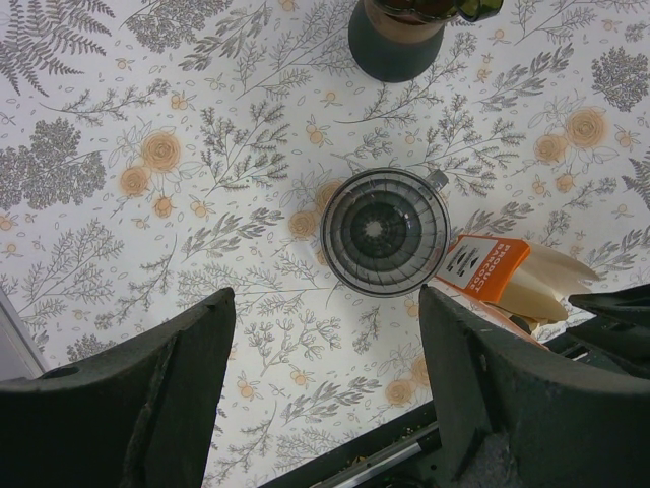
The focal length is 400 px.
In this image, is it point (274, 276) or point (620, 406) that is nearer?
point (620, 406)

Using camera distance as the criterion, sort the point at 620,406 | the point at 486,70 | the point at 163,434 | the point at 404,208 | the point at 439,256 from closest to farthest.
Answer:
1. the point at 620,406
2. the point at 163,434
3. the point at 439,256
4. the point at 404,208
5. the point at 486,70

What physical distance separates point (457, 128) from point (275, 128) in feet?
0.597

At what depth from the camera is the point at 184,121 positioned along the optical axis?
1.303 feet

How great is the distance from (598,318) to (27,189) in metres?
0.539

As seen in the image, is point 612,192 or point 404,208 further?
point 612,192

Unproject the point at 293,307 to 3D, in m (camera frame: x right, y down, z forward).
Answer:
(-0.039, 0.064, 0.411)

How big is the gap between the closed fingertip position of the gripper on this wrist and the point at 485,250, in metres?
0.211

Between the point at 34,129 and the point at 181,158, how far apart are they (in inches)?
5.99

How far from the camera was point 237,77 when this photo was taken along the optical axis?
0.394 metres

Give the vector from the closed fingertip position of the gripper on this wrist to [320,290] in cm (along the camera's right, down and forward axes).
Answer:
(-0.9, 2.7, 26.0)

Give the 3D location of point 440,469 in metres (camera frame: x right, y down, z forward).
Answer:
(0.114, 0.235, 0.414)

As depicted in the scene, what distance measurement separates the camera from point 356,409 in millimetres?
419

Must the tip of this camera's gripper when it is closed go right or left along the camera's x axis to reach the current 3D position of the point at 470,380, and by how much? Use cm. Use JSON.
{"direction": "right", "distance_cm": 3.6}

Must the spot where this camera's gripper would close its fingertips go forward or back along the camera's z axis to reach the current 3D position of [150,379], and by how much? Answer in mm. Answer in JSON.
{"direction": "back", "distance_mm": 70}

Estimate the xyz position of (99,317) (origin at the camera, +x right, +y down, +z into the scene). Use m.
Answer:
(-0.242, 0.076, 0.412)

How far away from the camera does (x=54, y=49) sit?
1.286 ft

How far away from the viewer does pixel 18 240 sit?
1.332 ft

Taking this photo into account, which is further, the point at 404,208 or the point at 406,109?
the point at 406,109

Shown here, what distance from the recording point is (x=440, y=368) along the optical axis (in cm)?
12.2

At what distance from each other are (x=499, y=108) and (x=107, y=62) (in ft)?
1.293

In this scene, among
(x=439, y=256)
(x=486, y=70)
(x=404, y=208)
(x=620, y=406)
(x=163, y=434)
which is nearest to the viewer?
(x=620, y=406)

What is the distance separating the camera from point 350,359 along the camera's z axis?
41.5 cm

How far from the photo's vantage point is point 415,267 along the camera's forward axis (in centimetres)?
33.9

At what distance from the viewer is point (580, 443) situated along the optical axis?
0.056 metres

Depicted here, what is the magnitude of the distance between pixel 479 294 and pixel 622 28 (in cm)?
32.6

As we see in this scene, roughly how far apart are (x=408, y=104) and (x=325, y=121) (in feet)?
0.278
